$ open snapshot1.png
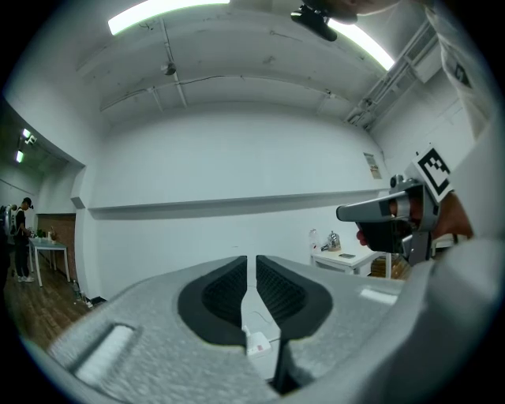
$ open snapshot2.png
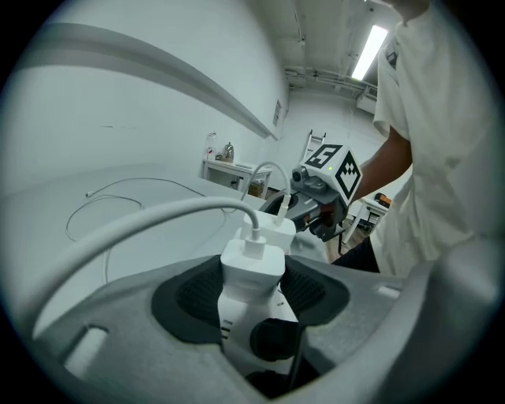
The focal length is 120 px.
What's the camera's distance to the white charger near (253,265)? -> 0.3 feet
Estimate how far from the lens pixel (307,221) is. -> 0.6 feet
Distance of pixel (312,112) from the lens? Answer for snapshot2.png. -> 8.7 feet
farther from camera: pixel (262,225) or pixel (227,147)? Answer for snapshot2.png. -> pixel (227,147)
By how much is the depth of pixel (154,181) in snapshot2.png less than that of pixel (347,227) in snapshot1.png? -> 3.5 feet
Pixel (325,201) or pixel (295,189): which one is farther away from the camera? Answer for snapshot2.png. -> pixel (295,189)
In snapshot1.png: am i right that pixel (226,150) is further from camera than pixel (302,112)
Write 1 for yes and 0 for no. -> 0
